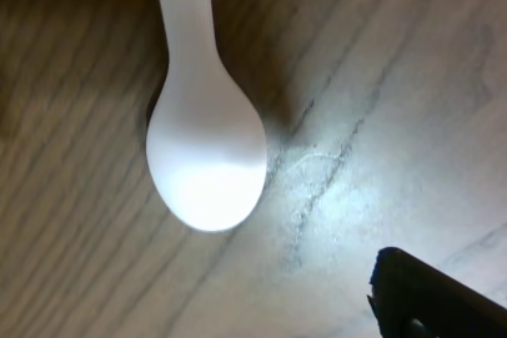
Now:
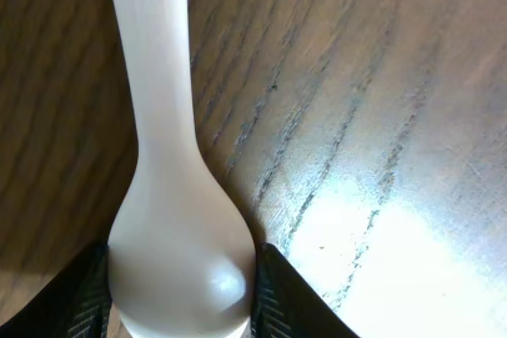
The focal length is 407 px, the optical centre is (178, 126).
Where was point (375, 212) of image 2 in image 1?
[361, 120]
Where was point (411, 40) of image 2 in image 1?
out of view
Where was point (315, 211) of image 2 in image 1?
[314, 115]
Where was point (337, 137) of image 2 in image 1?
[340, 57]
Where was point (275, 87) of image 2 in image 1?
[296, 11]
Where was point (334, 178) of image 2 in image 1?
[332, 90]
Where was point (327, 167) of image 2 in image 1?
[329, 81]
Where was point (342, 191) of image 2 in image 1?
[338, 101]
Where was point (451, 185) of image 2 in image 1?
[424, 103]
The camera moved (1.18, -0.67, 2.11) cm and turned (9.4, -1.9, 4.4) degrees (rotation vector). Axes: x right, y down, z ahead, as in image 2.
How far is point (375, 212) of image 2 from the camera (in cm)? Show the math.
Match in image 1: (361, 120)
Lens distortion: small
With the camera's turn undone = (361, 120) rotated by (-9.4, 1.9, -4.4) degrees = (381, 173)
Disparity in y = 173 - 212 = -39 px
Pixels from centre = 173 - 126 = 47 px
Depth = (focal length * move down - pixels from centre * move ahead) / disparity = (407 * (-0.67) - 47 * 2.11) / (-39) = (-272.69 - 99.17) / (-39) = -371.86 / (-39) = 9.5 cm
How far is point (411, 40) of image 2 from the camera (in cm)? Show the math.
Match in image 1: out of view, so can't triangulate
Depth by eye: about 8.3 cm
